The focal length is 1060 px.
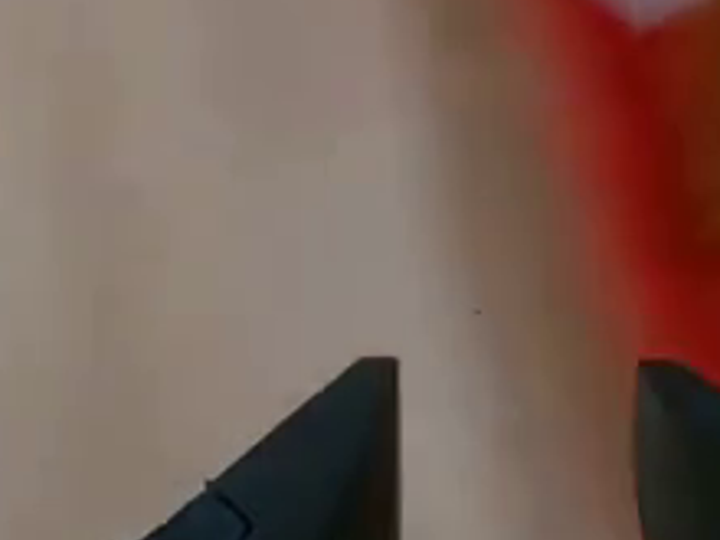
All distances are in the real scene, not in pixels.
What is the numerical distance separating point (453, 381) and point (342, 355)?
0.075 feet

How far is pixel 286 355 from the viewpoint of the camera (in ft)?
0.686

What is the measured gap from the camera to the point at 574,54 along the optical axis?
22.4 centimetres

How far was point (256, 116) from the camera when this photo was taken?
0.218 metres

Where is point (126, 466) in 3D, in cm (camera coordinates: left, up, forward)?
(4.3, -3.6, 20.3)

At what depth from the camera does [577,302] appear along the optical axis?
0.217 metres

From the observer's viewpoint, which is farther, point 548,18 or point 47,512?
point 548,18

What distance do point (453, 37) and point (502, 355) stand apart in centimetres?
6.9

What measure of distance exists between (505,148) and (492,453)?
6.3cm

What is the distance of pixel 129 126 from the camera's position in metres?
0.215

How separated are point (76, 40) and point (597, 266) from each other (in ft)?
0.380

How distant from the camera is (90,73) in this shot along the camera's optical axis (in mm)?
216

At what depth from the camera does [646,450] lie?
10.1 cm

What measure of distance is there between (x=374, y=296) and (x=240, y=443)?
0.039m

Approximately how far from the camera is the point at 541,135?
0.732 feet

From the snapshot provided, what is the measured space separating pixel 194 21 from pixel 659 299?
0.112 metres

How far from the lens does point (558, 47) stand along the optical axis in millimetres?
225

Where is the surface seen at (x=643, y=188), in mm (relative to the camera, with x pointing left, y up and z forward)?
(-59, 17, 217)

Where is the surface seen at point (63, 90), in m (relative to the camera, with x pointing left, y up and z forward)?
(0.059, 0.036, 0.215)

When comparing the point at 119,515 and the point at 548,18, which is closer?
the point at 119,515
